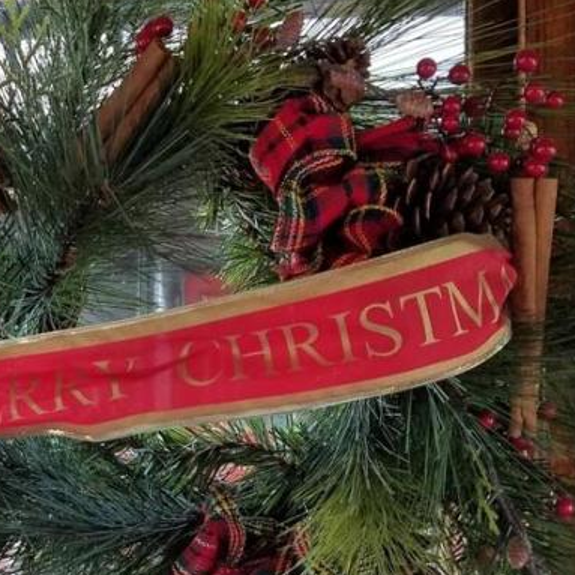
End to end, the cinnamon stick bundle near (530, 290) spans about 145 mm.
Side to side, the width of the plaid bow near (329, 182) is about 96 mm.
The cinnamon stick near (140, 111) has a depth from the camera of 814 mm.
